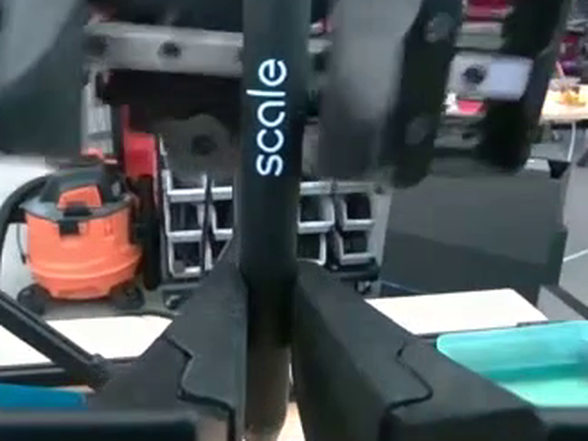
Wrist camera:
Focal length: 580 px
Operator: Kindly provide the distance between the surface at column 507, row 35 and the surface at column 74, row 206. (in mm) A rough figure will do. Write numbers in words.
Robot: two thousand two hundred twenty-seven millimetres
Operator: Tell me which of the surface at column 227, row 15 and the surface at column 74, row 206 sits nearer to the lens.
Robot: the surface at column 227, row 15
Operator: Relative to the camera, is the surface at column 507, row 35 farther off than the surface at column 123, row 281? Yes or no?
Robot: no
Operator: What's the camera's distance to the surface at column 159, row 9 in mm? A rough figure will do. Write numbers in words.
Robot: one hundred fifty-three millimetres
